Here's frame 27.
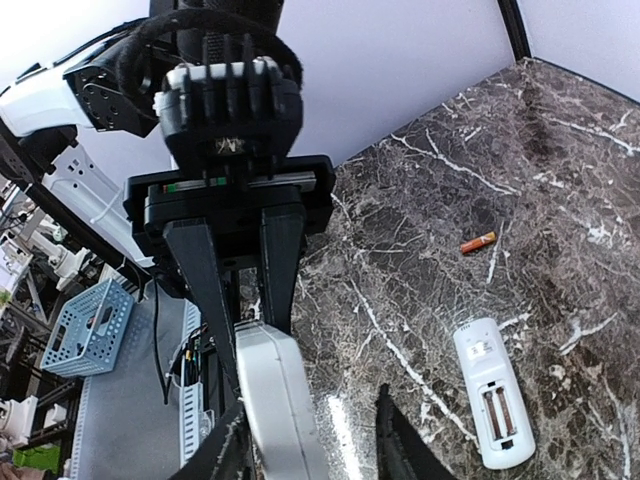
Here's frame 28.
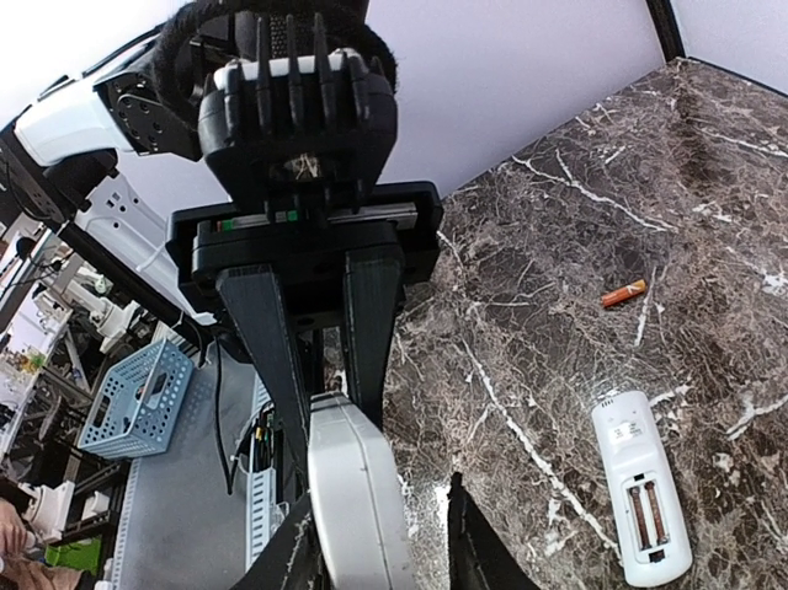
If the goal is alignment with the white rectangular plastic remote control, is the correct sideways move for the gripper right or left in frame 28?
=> right
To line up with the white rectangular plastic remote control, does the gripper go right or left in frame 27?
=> right
